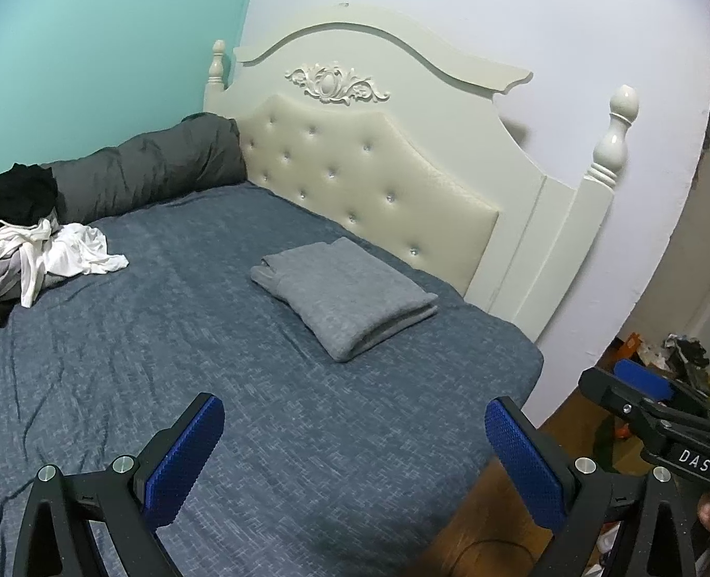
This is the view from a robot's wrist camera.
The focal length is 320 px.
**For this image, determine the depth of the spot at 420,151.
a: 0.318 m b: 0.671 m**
b: 0.671 m

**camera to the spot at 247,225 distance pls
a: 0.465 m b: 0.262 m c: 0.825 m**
c: 0.825 m

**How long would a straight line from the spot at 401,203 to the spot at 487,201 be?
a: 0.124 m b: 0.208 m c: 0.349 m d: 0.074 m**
b: 0.208 m

